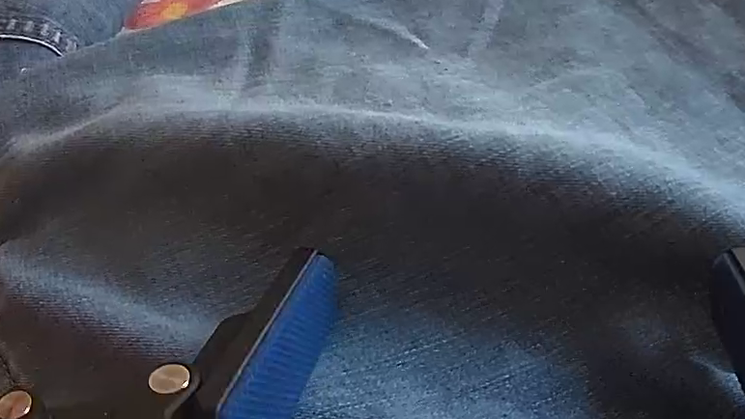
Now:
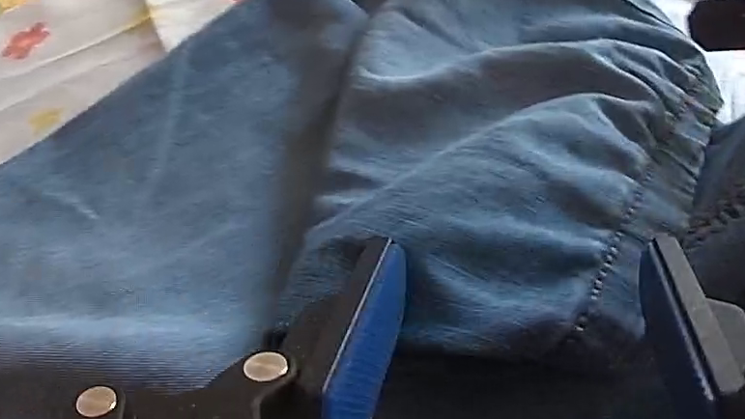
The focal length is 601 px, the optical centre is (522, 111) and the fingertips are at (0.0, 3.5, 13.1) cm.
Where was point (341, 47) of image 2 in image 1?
out of view
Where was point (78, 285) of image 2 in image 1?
[419, 101]
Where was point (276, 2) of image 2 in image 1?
out of view
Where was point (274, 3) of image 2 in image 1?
out of view
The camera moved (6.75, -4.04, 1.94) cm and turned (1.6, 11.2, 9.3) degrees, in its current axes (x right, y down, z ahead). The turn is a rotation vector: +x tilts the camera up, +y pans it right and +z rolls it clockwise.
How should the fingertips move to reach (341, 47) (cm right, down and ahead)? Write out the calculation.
Same point in image 1: out of view, so can't triangulate
Depth by eye: about 20.5 cm
Right of the camera: about -6.4 cm
Down from the camera: about -2.2 cm
Offset = (right, down, depth) - fingertips = (-6.4, -2.2, 20.5) - (0.0, 3.5, 13.1) = (-6.4, -5.7, 7.4) cm
Would closing now pinch that exact spot? no
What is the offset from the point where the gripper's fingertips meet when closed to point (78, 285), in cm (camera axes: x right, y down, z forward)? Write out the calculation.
Same point in image 1: (419, 101)
Lens distortion: too large to triangulate
Depth by eye: about 13.2 cm
Right of the camera: about -12.7 cm
Down from the camera: about 5.0 cm
Offset = (right, down, depth) - fingertips = (-12.7, 5.0, 13.2) - (0.0, 3.5, 13.1) = (-12.7, 1.5, 0.1) cm
Would closing now pinch that exact spot? no
